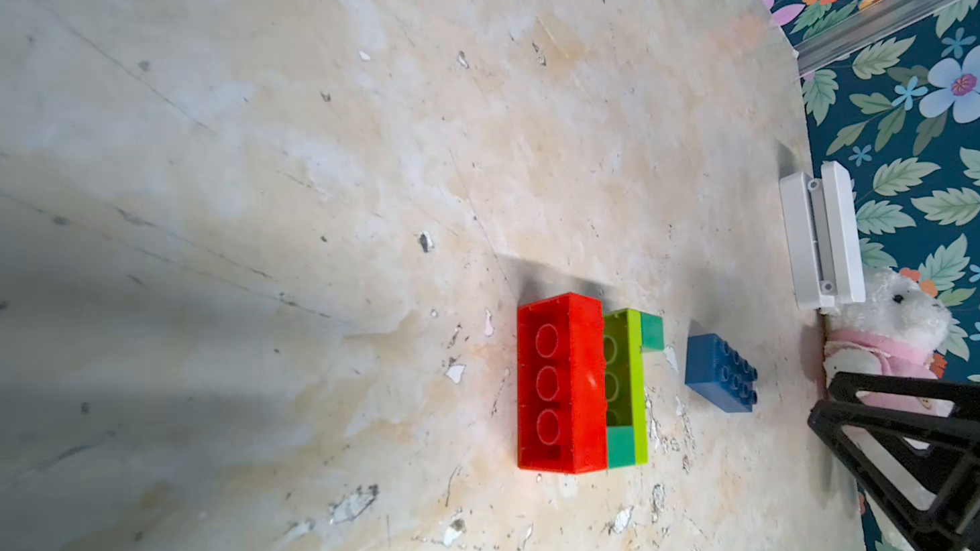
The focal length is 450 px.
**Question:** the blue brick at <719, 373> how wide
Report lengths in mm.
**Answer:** approx. 35 mm

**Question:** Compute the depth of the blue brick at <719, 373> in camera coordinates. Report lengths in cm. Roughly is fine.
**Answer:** approx. 28 cm

